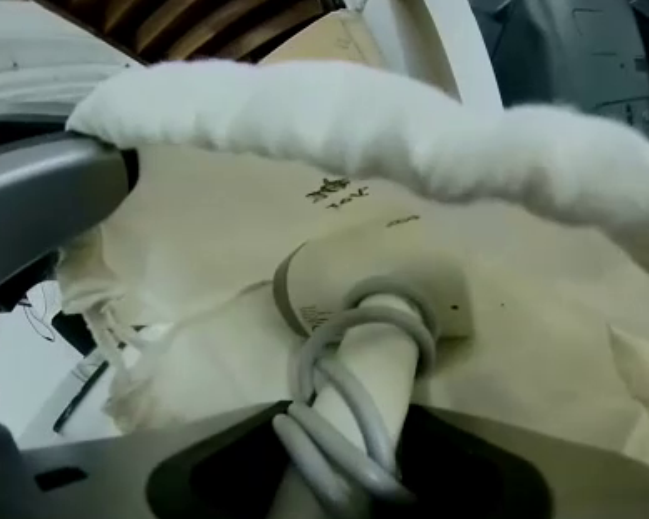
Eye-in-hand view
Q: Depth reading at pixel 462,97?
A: 46.1 cm
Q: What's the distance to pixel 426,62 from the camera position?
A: 54.1 cm
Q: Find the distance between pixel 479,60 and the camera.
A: 41.3 cm
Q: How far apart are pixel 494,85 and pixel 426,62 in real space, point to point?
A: 20.3 cm
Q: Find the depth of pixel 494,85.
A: 43.0 cm
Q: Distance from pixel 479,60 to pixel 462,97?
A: 9.3 cm
